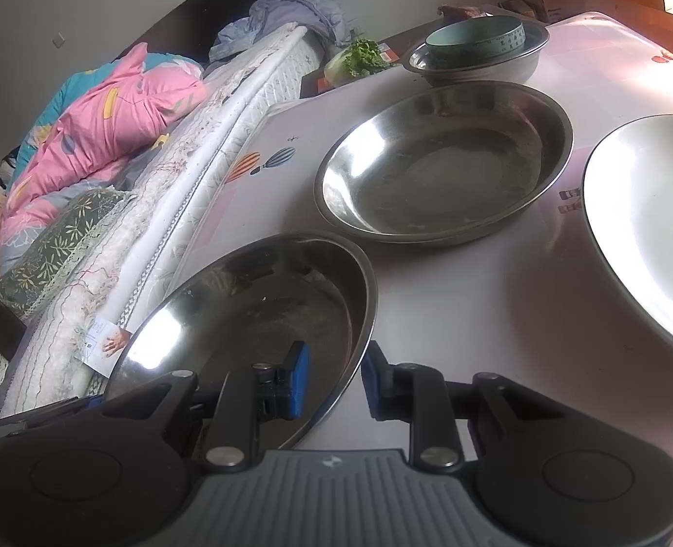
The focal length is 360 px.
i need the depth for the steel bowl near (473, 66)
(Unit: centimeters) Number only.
26.8
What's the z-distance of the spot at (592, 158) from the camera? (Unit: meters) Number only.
0.165
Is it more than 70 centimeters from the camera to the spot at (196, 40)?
yes
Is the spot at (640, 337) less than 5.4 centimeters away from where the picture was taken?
no
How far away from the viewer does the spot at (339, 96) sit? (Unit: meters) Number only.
0.482
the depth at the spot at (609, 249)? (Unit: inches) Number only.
5.3
